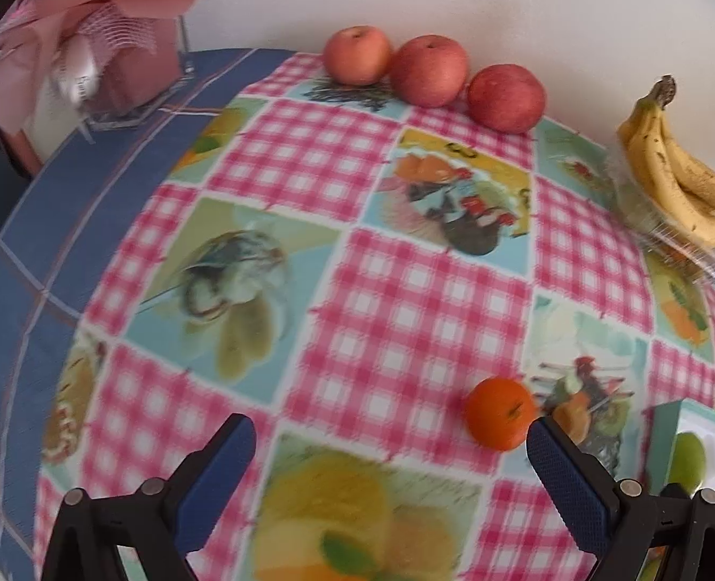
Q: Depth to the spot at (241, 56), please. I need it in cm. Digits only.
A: 32.9
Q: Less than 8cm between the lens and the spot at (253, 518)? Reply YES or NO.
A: NO.
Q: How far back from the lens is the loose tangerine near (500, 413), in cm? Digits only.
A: 13.4
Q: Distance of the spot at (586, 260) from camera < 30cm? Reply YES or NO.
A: YES.
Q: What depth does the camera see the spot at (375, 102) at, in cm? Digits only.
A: 27.2
